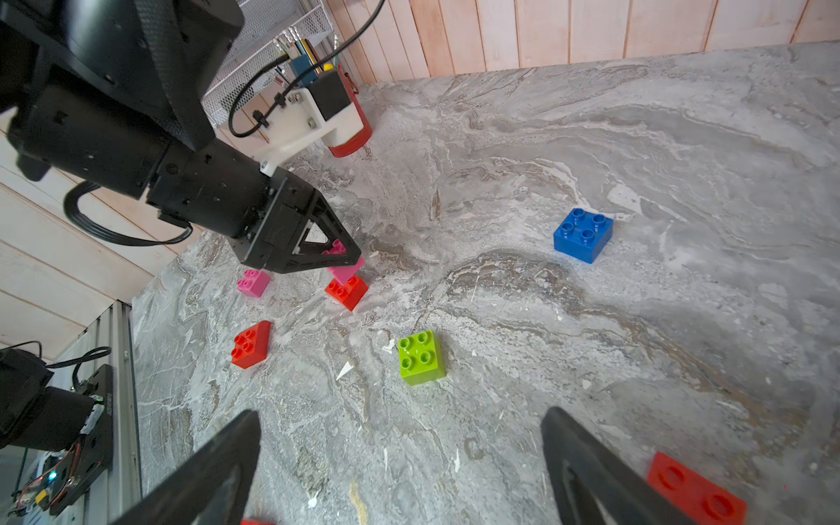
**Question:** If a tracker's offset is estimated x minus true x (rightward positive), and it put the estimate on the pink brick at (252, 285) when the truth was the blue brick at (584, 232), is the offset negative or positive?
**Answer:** negative

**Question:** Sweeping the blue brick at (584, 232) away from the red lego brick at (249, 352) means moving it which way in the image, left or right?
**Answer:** right

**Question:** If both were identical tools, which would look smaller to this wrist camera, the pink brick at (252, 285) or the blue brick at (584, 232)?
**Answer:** the pink brick

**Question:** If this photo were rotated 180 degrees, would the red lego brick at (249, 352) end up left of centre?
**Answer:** no

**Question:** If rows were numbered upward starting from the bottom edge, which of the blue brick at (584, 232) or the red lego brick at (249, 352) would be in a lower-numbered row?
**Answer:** the red lego brick

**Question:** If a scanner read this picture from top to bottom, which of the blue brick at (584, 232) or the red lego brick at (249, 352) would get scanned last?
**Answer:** the red lego brick

